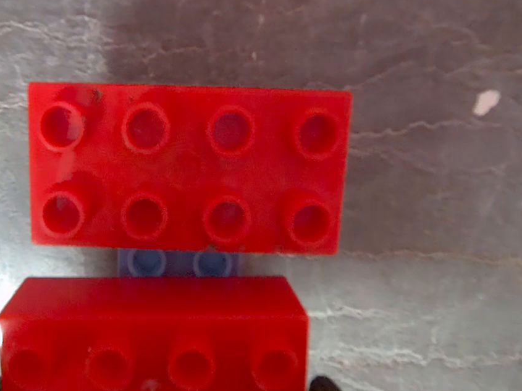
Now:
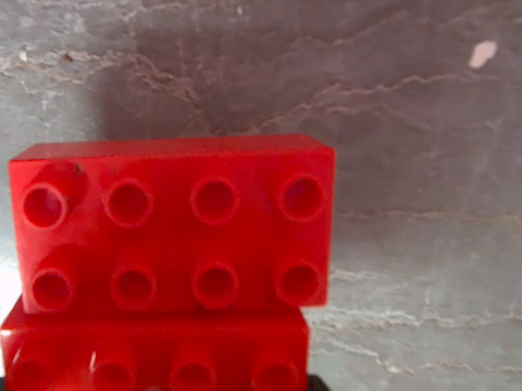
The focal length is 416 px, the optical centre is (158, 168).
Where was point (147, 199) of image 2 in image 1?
moved
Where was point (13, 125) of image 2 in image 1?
hidden
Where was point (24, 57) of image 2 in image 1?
hidden
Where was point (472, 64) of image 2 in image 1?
[477, 112]
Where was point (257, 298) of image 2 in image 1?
moved
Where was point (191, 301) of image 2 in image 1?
moved
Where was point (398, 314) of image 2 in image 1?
[405, 353]
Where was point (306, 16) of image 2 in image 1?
[317, 63]
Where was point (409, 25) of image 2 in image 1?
[415, 74]
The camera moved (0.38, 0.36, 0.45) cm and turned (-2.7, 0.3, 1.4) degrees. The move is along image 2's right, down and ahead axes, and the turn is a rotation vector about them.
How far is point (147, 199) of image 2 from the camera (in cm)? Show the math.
Same point in image 1: it moved, so can't triangulate
Depth ~ 8.1 cm
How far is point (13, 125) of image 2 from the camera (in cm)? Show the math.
Same point in image 1: hidden, so can't triangulate
Depth ~ 11.8 cm
